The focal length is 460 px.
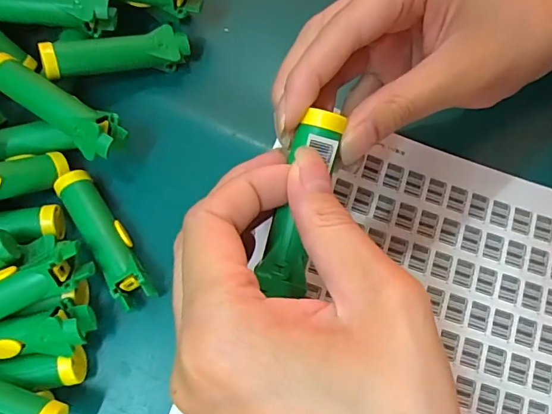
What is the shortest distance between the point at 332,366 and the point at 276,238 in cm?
7.4

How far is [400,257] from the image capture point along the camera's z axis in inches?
9.95

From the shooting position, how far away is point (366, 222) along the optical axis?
0.837 ft

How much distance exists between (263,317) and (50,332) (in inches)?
5.49

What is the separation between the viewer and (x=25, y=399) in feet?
0.674

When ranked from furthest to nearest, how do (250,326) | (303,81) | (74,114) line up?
(74,114) > (303,81) > (250,326)

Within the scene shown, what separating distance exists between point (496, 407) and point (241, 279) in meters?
0.184

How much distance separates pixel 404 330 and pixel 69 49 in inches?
8.84

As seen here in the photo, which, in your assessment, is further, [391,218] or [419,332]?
[391,218]

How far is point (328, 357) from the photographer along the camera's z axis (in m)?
0.119

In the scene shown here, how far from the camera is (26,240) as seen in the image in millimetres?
239

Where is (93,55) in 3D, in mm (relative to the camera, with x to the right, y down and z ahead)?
(-101, -84, 254)

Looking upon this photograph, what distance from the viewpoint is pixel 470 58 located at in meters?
0.183

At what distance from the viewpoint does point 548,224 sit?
0.264 metres

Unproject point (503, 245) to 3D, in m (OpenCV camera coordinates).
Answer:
(0.128, 0.022, 0.259)

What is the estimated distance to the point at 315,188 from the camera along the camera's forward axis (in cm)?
16.0

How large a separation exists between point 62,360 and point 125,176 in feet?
0.342

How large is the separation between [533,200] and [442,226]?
58 millimetres

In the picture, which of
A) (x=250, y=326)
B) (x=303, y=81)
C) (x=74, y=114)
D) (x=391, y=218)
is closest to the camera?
(x=250, y=326)

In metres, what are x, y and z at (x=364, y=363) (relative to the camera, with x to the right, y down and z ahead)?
(0.023, 0.040, 0.119)

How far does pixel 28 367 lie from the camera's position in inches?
8.68

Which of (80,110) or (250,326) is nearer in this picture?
(250,326)

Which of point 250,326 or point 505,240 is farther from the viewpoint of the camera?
point 505,240
